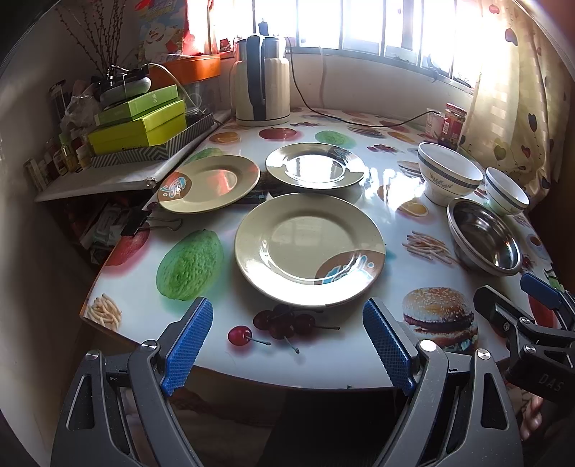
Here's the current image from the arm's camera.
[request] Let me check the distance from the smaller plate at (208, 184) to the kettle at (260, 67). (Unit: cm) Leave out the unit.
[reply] 27.8
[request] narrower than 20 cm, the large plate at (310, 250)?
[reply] yep
